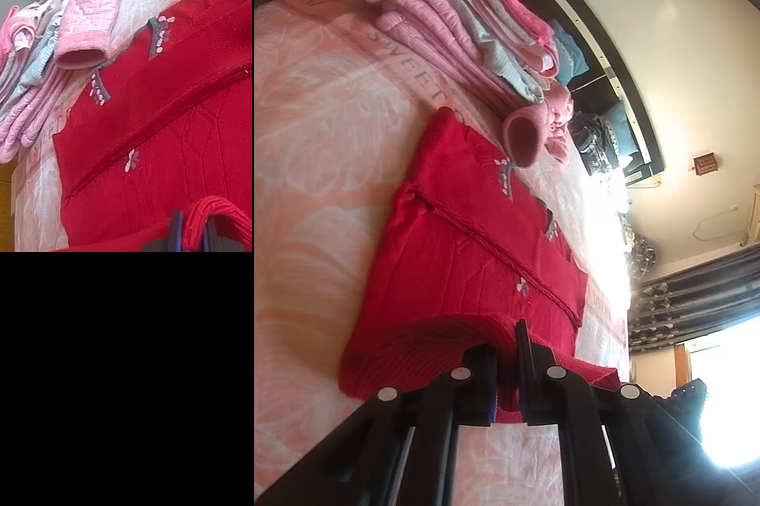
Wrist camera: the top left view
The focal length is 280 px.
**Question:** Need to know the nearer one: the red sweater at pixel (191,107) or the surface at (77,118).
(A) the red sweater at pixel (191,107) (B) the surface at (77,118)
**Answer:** (A) the red sweater at pixel (191,107)

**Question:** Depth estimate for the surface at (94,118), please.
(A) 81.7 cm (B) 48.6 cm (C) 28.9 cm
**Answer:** (B) 48.6 cm

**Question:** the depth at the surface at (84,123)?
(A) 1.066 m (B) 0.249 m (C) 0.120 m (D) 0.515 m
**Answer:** (D) 0.515 m

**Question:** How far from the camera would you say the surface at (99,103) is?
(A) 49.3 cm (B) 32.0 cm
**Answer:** (A) 49.3 cm

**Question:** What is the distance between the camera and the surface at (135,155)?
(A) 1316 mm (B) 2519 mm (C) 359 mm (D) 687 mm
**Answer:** (C) 359 mm

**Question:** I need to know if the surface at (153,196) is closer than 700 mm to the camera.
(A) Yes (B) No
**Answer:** (A) Yes

